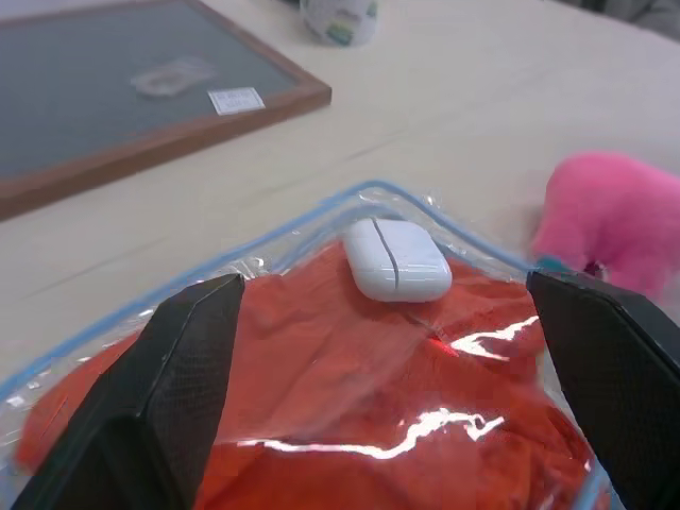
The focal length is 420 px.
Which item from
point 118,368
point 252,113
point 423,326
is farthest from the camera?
point 252,113

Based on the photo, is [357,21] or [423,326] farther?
[357,21]

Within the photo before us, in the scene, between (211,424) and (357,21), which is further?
(357,21)

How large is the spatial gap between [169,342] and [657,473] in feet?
0.251

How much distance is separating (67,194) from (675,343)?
1.058 ft

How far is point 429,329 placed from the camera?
17.6 centimetres

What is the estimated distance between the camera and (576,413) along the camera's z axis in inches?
3.20

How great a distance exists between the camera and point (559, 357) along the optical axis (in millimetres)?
87

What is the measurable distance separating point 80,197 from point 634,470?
12.51 inches

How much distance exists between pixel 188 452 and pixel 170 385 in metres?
0.012

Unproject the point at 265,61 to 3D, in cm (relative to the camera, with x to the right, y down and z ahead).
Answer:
(-7.5, -19.8, 42.2)

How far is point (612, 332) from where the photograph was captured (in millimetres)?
70

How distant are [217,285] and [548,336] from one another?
2.85 inches

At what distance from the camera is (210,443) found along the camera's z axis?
0.073 meters

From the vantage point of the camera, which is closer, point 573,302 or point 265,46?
point 573,302

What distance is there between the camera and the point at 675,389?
59mm

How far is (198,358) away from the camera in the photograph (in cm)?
7.1

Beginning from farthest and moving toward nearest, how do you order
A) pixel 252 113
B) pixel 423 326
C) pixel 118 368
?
1. pixel 252 113
2. pixel 423 326
3. pixel 118 368

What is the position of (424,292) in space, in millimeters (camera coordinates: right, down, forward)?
(37, 16, 181)

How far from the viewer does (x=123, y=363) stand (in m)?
0.062

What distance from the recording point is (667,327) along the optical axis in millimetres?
67

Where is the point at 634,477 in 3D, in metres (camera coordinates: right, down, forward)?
(0.047, 0.035, 0.066)

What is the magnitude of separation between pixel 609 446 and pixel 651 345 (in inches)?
0.83
